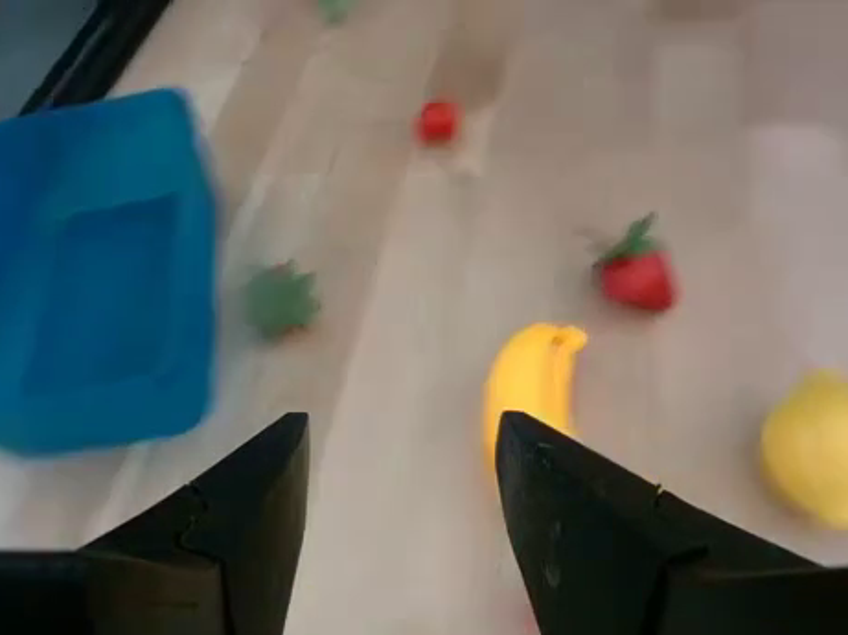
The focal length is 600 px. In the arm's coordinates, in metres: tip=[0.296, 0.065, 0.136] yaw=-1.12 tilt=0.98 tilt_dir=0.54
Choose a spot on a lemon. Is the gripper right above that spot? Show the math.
Lemon: at (836, 440)
Where the gripper would land: (431, 606)
Offset right in the image ≈ 0.143 m
Offset up in the image ≈ 0.041 m
Image right, in the arm's axes = (cos(yaw), sin(yaw)) = (cos(-1.12), sin(-1.12)) = (0.436, -0.900)
Image up, in the arm's axes = (-sin(yaw), cos(yaw)) = (0.900, 0.436)
Move = offset right × image right + offset up × image up = 0.143 × (0.436, -0.900) + 0.041 × (0.900, 0.436) = (0.099, -0.111) m
Goal = tip + move = (0.296, 0.065) + (0.099, -0.111) = (0.395, -0.046) m
Distance to move = √(0.099² + (-0.111)²) = 0.149 m
Lined up (within 0.02 m)? 0.149 ≥ 0.02, so no
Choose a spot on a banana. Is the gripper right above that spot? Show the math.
Banana: at (528, 378)
Where the gripper would land: (431, 606)
Offset right in the image ≈ 0.046 m
Offset up in the image ≈ 0.078 m
Image right, in the arm's axes = (cos(yaw), sin(yaw)) = (cos(-1.12), sin(-1.12)) = (0.436, -0.900)
Image up, in the arm's axes = (-sin(yaw), cos(yaw)) = (0.900, 0.436)
Move = offset right × image right + offset up × image up = 0.046 × (0.436, -0.900) + 0.078 × (0.900, 0.436) = (0.090, -0.007) m
Goal = tip + move = (0.296, 0.065) + (0.090, -0.007) = (0.386, 0.058) m
Distance to move = √(0.090² + (-0.007)²) = 0.090 m
Lined up (within 0.02 m)? 0.090 ≥ 0.02, so no
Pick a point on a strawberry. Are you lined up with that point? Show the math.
Strawberry: at (631, 267)
Where the gripper would land: (431, 606)
Offset right in the image ≈ 0.102 m
Offset up in the image ≈ 0.135 m
Image right, in the arm's axes = (cos(yaw), sin(yaw)) = (cos(-1.12), sin(-1.12)) = (0.436, -0.900)
Image up, in the arm's axes = (-sin(yaw), cos(yaw)) = (0.900, 0.436)
Move = offset right × image right + offset up × image up = 0.102 × (0.436, -0.900) + 0.135 × (0.900, 0.436) = (0.166, -0.033) m
Goal = tip + move = (0.296, 0.065) + (0.166, -0.033) = (0.462, 0.032) m
Distance to move = √(0.166² + (-0.033)²) = 0.169 m
Lined up (within 0.02 m)? 0.169 ≥ 0.02, so no
